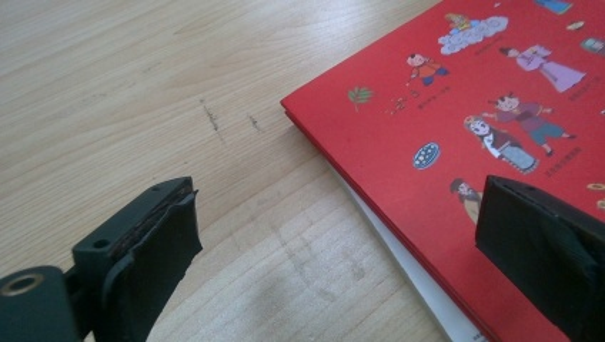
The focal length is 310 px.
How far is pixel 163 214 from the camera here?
0.076 metres

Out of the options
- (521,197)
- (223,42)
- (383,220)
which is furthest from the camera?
(223,42)

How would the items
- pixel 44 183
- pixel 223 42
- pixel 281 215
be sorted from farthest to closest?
1. pixel 223 42
2. pixel 44 183
3. pixel 281 215

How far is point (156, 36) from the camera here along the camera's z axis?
23.9 cm

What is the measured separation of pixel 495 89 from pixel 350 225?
0.305ft

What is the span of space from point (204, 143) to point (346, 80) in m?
0.087

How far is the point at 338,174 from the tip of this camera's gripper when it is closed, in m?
0.037

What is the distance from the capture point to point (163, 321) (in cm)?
13.4

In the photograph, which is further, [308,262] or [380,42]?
[380,42]

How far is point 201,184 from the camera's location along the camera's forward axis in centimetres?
16.6

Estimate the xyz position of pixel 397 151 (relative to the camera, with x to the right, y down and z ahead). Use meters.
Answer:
(0.041, -0.008, 0.135)

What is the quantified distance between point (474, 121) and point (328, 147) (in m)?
0.065

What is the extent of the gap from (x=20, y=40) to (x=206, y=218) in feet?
0.830

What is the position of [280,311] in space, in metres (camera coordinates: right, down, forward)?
(-0.010, 0.059, 0.130)

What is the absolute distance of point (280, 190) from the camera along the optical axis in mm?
158

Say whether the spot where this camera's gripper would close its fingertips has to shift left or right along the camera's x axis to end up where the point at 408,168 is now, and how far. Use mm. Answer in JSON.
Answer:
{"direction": "right", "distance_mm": 35}

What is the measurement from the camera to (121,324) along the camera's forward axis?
0.201ft

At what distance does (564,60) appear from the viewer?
5.69 inches

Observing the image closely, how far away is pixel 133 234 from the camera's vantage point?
0.066m

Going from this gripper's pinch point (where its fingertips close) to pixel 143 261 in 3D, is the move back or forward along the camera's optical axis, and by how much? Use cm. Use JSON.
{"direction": "back", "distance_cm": 4.6}

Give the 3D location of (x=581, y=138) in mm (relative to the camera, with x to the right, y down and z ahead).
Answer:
(113, -13, 125)

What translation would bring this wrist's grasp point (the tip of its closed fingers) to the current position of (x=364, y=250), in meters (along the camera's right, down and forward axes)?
(0.018, 0.028, 0.024)

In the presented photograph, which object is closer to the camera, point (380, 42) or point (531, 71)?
point (531, 71)

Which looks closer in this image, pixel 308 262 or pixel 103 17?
pixel 308 262

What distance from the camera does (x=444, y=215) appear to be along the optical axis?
0.388 ft

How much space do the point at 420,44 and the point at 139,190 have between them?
0.171 metres
